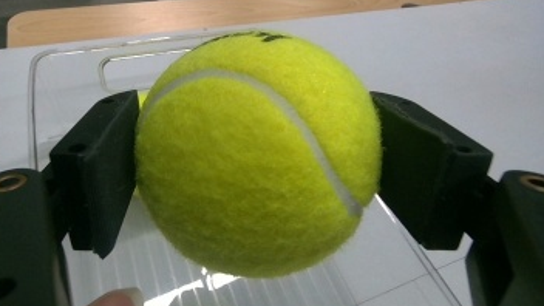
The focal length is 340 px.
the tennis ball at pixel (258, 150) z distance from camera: 7.7 centimetres
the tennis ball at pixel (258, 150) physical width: 6.8 centimetres
